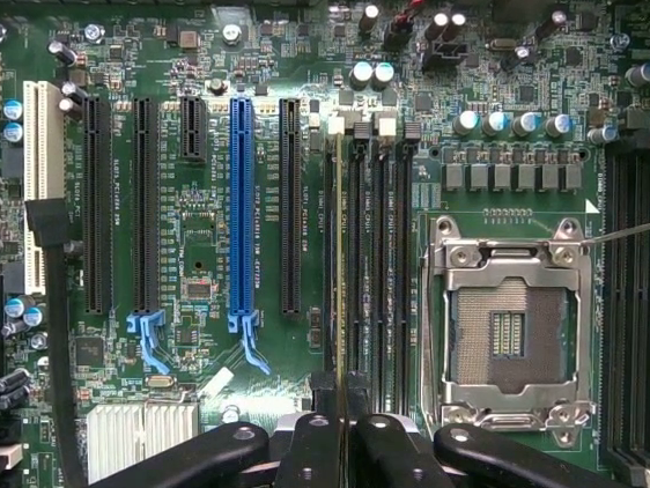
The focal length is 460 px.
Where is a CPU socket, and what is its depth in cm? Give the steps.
Location: (512, 345)
Edge pixels: (428, 330), (590, 333)
Apparent size = sqrt((590 - 428)^2 + (333 - 330)^2) = 162 px
True size ≈ 7.4 cm
Distance from the camera = focal length * true size / apparent size = 460 * 7.4 / 162 = 21.0 cm
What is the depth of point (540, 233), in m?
0.203
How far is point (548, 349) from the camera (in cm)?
20.2
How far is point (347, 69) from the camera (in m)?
0.200
